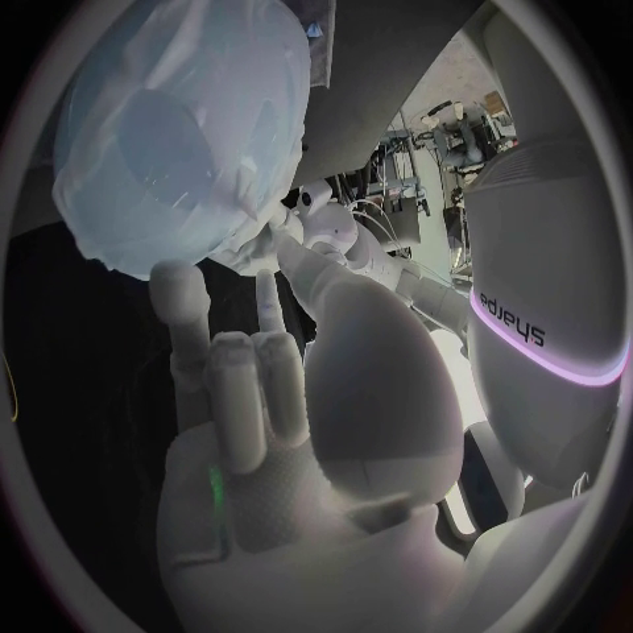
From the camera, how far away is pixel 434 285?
40.1 cm

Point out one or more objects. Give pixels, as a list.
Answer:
- mask [172, 147]

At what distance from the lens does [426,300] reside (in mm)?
410
